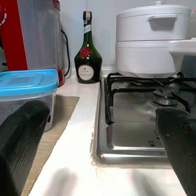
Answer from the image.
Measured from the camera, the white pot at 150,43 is 40.5 centimetres away.
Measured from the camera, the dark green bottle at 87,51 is 54.8 centimetres away.
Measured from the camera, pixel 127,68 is 44.5 centimetres away.
